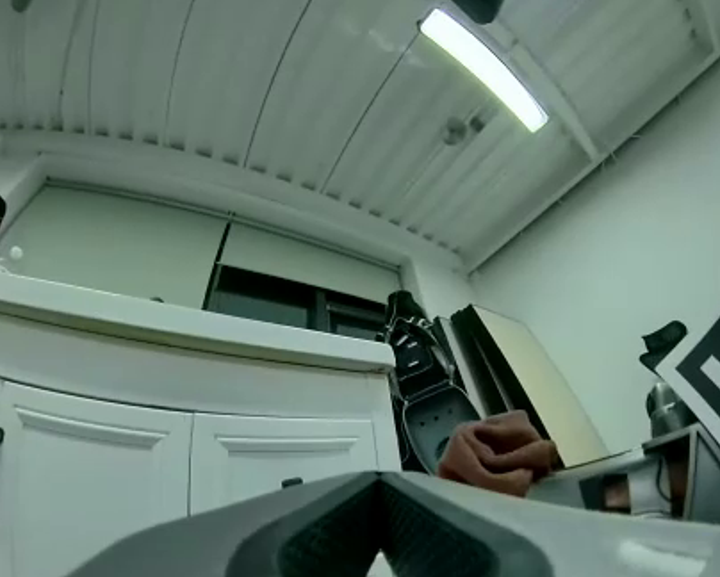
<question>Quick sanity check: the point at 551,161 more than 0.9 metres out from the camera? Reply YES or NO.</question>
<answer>YES</answer>
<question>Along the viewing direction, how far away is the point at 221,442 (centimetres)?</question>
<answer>approx. 30.9 centimetres</answer>
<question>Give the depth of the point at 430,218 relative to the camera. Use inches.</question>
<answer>approx. 107.0 inches</answer>
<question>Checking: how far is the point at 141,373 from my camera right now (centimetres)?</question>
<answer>approx. 31.3 centimetres</answer>
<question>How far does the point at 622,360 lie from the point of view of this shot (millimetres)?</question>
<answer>approx. 1509 millimetres</answer>
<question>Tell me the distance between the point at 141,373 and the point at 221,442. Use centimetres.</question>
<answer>approx. 15.4 centimetres</answer>
